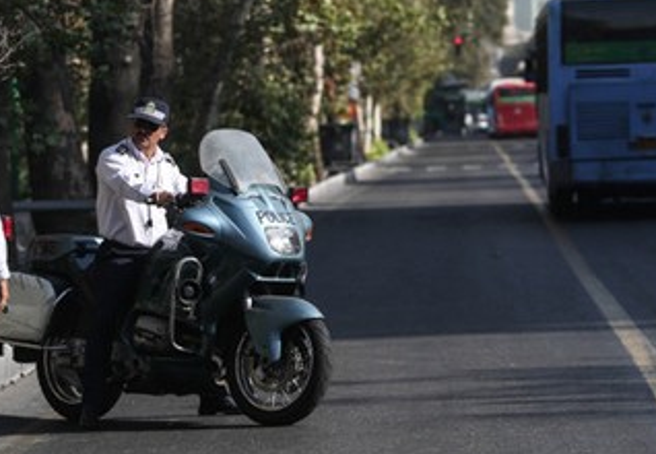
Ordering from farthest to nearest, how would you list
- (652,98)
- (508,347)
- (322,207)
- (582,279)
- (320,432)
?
(322,207), (652,98), (582,279), (508,347), (320,432)

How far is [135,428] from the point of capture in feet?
42.9

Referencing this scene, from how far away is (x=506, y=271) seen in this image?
24.5 m

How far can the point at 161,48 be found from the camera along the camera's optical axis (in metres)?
34.1

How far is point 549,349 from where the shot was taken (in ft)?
53.7

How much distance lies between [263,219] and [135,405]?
71.5 inches

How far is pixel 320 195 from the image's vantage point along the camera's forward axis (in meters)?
50.4

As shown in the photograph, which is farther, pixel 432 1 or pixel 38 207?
pixel 432 1

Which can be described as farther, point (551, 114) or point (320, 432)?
point (551, 114)

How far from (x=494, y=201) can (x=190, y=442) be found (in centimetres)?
3118

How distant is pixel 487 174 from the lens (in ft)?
202

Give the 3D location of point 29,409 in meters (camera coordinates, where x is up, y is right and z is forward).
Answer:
(-0.95, -1.55, 14.25)

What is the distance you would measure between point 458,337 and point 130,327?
4.87 metres

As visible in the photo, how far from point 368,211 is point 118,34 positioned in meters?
17.7

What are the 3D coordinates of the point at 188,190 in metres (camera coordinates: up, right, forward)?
(0.17, -0.65, 12.75)

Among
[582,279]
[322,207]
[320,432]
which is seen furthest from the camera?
[322,207]

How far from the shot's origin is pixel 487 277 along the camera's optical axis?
23691mm

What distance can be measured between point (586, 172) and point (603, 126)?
0.64 m

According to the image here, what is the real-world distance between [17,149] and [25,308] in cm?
1550

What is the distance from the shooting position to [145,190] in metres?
12.8

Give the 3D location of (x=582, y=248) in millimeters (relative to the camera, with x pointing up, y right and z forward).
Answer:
(-226, 2634, 27932)

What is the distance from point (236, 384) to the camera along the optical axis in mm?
12835

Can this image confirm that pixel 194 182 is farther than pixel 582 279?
No
